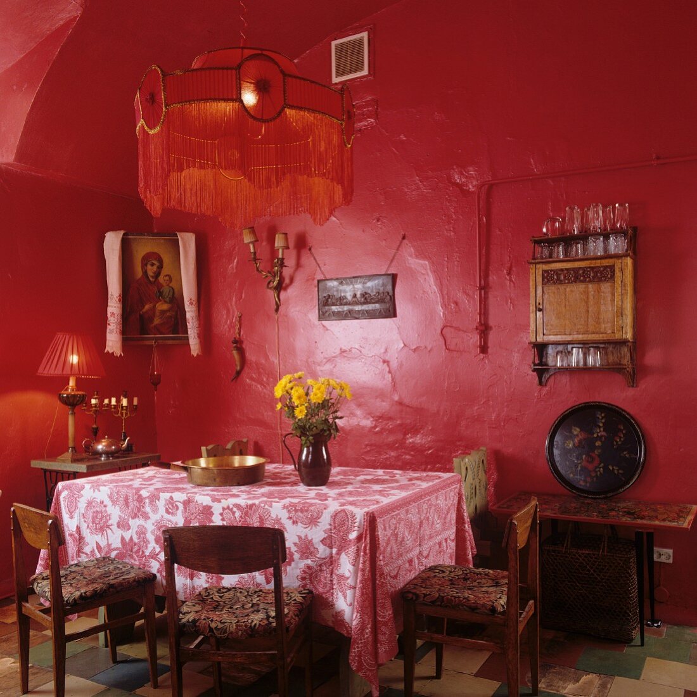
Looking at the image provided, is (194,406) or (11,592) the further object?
(194,406)

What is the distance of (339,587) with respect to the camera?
2664 mm

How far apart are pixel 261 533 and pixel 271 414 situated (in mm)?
2709

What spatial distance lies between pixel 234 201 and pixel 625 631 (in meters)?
2.77

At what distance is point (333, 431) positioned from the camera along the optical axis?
3.23m

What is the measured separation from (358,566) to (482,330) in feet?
6.69

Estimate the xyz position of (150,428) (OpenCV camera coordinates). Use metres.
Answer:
(-1.52, 0.61, 5.44)

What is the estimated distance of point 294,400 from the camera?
10.5ft

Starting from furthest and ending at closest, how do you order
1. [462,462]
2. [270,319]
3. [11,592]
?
[270,319] → [11,592] → [462,462]

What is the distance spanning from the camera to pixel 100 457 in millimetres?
4461

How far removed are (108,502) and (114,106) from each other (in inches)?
106

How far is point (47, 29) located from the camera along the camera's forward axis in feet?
13.1

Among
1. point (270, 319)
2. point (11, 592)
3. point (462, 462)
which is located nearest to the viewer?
point (462, 462)

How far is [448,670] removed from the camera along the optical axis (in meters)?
3.13

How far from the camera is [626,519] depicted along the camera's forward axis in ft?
11.2

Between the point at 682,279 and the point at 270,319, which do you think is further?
the point at 270,319

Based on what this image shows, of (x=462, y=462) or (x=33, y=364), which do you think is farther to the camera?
(x=33, y=364)

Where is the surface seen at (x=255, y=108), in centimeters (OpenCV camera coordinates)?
(-36, -91, 270)

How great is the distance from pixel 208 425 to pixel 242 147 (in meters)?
2.81

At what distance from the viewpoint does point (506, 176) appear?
166 inches

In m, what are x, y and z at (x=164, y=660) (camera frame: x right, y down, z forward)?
(-0.85, 1.44, 3.27)

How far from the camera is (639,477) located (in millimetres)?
3846

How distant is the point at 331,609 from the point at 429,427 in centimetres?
192
